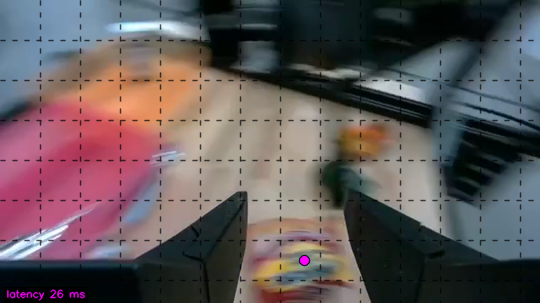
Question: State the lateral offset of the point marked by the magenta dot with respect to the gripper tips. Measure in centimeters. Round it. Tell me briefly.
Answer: Estimate: 3 cm to the right.

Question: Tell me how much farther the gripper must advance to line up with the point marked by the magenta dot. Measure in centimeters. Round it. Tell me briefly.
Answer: I'd say 16 cm.

